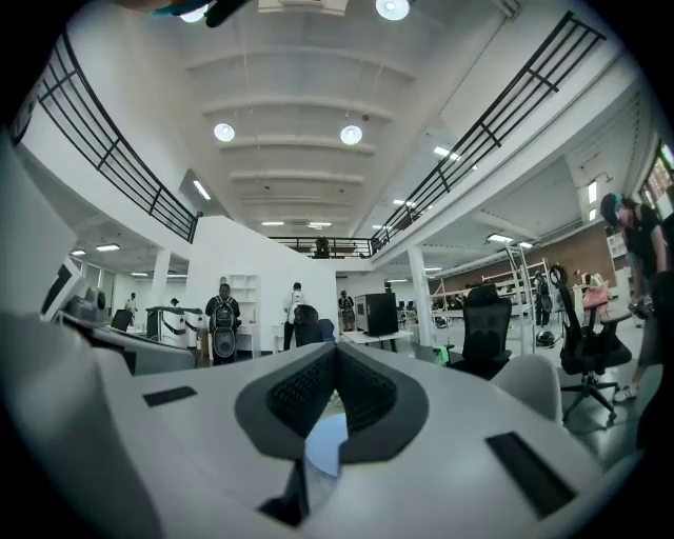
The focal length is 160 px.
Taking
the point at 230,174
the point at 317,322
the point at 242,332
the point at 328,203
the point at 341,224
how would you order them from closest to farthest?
the point at 317,322 → the point at 242,332 → the point at 230,174 → the point at 328,203 → the point at 341,224

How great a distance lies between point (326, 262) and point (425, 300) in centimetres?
340.2

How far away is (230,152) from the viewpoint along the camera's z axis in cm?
402.9

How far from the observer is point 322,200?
6862mm

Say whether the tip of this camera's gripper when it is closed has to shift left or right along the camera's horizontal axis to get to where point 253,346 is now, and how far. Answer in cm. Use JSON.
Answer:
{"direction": "left", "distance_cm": 168.6}

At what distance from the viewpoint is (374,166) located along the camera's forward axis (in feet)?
17.122

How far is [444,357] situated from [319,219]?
7971 mm

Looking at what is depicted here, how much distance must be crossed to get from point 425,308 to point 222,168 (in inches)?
296.43

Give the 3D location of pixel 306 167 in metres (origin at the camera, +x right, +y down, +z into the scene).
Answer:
(-1.114, -3.651, 5.320)

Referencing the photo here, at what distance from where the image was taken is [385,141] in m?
4.279

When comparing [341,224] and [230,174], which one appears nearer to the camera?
[230,174]

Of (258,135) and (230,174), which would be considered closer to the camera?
(258,135)

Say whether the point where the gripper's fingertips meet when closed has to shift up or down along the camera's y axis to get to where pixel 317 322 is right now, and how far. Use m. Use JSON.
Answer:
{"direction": "down", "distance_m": 0.440}

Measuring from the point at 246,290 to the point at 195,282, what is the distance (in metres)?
1.397

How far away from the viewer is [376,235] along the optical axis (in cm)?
610.8

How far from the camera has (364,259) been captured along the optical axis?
5.903 metres

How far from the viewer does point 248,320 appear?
10.555ft

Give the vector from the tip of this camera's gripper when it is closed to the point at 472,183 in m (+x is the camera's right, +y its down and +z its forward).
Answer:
(2.050, -1.292, 1.692)

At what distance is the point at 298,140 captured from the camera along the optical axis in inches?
163.30

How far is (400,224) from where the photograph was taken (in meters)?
4.419

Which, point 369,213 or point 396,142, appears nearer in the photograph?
point 396,142

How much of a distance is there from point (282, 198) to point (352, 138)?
4.196 m

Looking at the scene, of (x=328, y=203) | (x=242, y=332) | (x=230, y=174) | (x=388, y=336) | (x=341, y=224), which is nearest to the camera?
(x=388, y=336)

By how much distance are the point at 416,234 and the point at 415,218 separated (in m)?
0.827

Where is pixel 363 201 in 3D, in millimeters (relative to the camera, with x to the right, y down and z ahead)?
(1163, -2765, 6507)

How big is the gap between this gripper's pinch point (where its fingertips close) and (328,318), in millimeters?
3823

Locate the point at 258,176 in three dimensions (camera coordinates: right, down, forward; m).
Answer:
(-2.908, -3.323, 5.088)
